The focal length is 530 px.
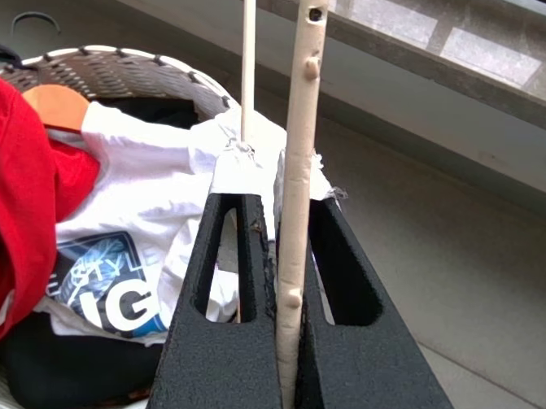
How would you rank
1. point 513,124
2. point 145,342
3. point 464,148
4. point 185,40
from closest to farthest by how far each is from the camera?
point 145,342 → point 513,124 → point 464,148 → point 185,40

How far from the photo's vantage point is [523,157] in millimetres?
653

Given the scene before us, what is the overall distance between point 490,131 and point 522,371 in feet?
1.06

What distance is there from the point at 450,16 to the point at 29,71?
0.43m

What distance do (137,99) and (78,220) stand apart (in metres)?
0.16

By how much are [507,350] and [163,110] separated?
54.5 centimetres

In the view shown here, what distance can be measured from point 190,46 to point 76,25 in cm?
23.1

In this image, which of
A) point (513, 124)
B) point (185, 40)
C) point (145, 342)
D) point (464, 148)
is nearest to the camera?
point (145, 342)

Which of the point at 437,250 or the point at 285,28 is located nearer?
the point at 285,28

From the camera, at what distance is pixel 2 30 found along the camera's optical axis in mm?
887

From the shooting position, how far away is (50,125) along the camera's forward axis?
0.46m

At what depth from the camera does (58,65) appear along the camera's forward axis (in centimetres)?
50.0

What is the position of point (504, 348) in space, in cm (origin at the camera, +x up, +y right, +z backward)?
(-18.8, 30.2, -73.1)

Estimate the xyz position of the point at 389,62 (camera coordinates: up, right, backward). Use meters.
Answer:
(0.155, 0.125, -0.582)

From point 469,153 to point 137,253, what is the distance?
462 mm

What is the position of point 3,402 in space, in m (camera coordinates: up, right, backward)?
(-0.169, -0.229, -0.436)

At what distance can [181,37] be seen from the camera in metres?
0.80

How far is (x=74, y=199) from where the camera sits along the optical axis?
1.461ft

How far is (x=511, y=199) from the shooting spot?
29.95 inches

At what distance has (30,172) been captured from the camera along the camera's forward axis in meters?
0.40

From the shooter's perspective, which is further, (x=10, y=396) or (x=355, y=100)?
(x=355, y=100)

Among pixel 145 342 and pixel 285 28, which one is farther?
pixel 285 28

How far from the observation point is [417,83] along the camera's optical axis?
60.5cm
